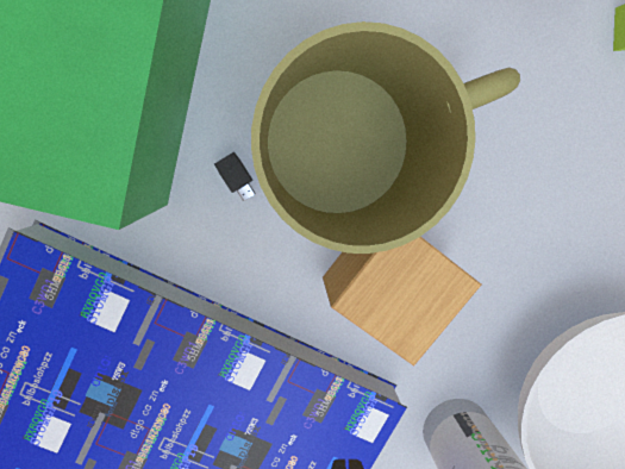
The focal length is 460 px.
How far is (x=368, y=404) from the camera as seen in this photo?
25.8 cm

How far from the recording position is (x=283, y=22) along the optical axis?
24.0 cm

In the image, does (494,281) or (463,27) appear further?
(494,281)

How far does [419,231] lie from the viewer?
173mm

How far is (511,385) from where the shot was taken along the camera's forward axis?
290 millimetres

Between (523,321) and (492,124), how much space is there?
4.84 inches

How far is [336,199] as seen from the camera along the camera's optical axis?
0.840 feet

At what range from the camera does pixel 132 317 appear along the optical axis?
0.240 m

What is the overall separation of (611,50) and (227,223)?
0.236 meters

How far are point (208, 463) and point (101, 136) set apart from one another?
0.188m

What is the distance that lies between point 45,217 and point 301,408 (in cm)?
17.6

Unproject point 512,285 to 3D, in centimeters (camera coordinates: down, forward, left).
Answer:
(3.1, 27.7, -12.2)

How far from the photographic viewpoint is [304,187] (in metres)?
0.254

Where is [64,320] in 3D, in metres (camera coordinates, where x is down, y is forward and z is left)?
(0.045, 0.238, 0.128)

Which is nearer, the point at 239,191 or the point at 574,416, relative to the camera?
the point at 239,191

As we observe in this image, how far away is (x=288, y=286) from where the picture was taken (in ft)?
0.880
